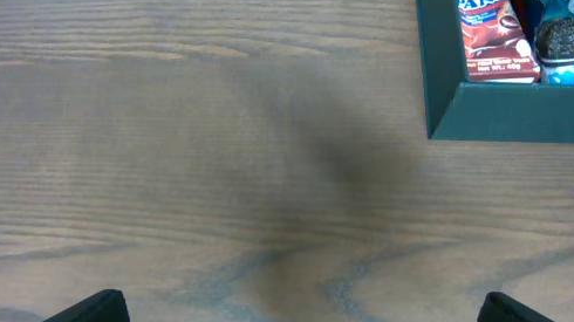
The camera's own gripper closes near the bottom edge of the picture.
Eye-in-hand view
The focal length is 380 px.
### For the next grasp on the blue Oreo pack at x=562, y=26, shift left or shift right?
right

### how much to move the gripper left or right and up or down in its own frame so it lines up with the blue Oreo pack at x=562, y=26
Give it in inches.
7.5 in to the right / 2.0 in up

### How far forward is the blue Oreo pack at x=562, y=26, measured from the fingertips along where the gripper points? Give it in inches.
around 8.7 in

